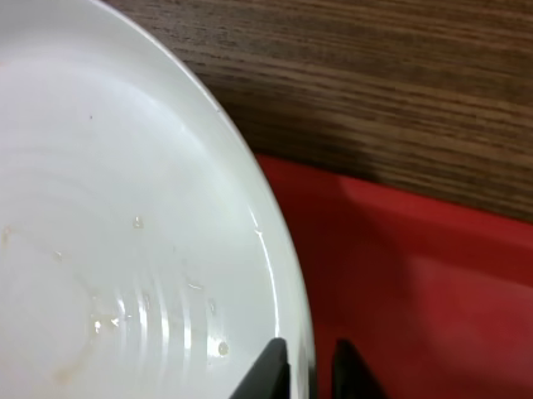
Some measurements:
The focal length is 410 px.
### How far across, left or right, is the tray at pixel 480,322 from the jaws?
1) left by 45 mm 2) right by 45 mm
2) right by 45 mm

### Determine if the end effector, advanced 33 mm along its pointing direction, would still be short of the tray at pixel 480,322.
1) No 2) Yes
1) No

